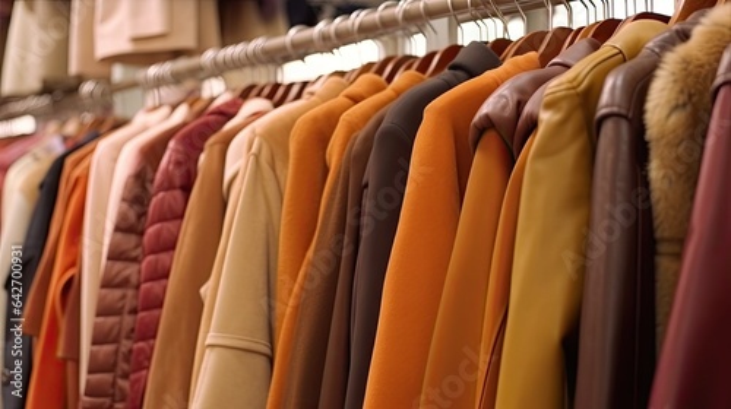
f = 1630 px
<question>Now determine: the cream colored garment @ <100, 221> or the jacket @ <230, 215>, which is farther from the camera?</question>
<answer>The cream colored garment.</answer>
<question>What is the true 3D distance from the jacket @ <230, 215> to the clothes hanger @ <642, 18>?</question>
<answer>0.97 meters.</answer>
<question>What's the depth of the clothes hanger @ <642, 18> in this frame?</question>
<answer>2.96 meters.</answer>
